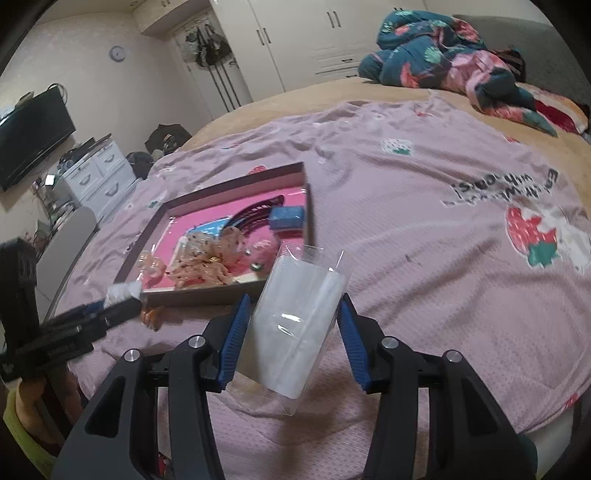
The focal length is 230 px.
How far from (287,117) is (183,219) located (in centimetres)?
46.5

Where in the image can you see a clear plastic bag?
(295, 325)

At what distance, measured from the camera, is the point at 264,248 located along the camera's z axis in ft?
0.79

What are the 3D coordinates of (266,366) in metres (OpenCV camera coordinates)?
(-0.013, 0.060, 0.099)

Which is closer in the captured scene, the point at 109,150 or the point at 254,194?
the point at 254,194

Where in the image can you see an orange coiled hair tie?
(151, 317)

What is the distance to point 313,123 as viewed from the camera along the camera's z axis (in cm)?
55.5

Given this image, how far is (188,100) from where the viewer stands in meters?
2.54

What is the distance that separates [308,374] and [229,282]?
15.7cm

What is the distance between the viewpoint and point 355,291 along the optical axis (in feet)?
0.65

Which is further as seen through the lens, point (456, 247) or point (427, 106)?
point (427, 106)

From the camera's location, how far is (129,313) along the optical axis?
0.491 feet

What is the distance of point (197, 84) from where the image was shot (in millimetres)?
2530

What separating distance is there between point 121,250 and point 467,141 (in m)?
0.76

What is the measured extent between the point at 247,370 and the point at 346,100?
3.163 feet

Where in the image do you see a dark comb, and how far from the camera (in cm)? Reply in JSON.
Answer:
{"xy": [255, 216], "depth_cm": 30.9}

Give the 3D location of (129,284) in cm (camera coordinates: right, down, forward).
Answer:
(-16.5, 4.2, 18.2)

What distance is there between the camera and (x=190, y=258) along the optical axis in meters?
0.26

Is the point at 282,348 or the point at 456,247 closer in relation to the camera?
the point at 282,348

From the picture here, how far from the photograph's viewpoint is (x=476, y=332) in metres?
0.13
